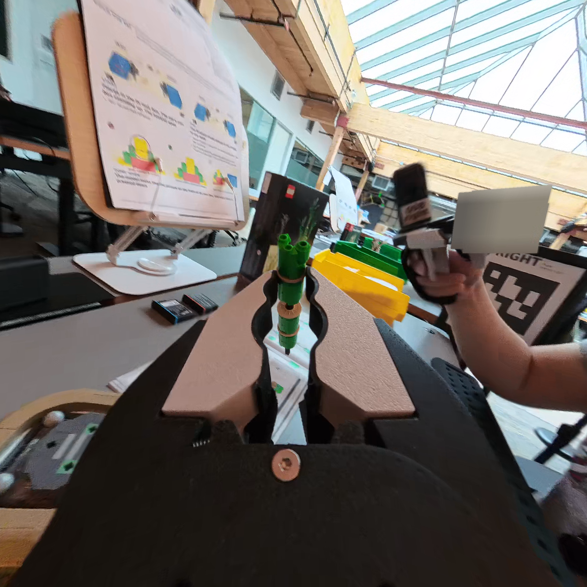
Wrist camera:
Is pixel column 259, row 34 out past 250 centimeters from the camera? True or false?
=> True
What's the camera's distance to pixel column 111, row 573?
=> Around 3.8 centimeters
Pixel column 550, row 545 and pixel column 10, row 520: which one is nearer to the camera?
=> Pixel column 10, row 520
